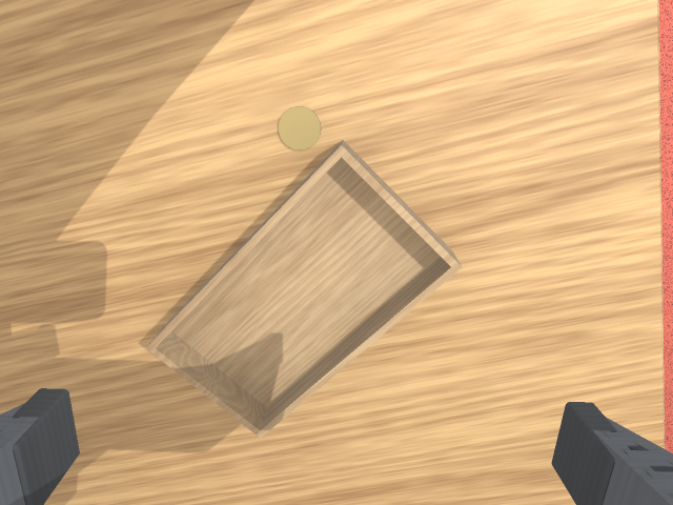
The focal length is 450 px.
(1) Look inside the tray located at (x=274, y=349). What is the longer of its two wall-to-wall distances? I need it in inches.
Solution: 6
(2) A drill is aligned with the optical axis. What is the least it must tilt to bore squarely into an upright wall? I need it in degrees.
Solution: 70
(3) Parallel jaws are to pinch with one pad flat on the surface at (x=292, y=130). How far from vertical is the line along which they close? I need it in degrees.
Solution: 0
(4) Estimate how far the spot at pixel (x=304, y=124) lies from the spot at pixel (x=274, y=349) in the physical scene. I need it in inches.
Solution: 5
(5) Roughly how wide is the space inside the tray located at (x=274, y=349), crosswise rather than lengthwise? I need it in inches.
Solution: 3
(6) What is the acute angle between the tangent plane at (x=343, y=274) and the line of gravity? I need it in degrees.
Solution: 90
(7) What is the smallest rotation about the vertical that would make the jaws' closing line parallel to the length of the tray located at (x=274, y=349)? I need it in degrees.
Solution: 48
